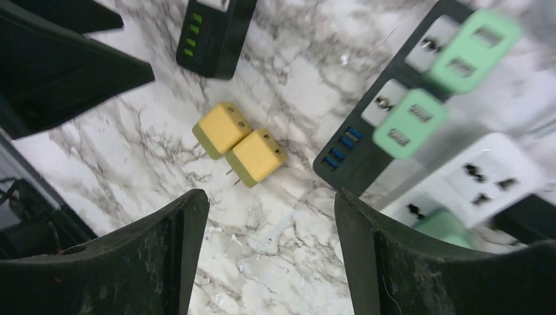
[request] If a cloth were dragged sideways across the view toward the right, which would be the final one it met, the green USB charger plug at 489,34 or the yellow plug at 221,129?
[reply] the green USB charger plug
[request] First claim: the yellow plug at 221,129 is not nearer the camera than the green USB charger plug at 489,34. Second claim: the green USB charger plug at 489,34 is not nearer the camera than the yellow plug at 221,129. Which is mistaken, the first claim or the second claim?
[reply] the second claim
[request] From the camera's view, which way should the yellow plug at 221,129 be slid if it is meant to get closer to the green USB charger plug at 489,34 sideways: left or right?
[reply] right
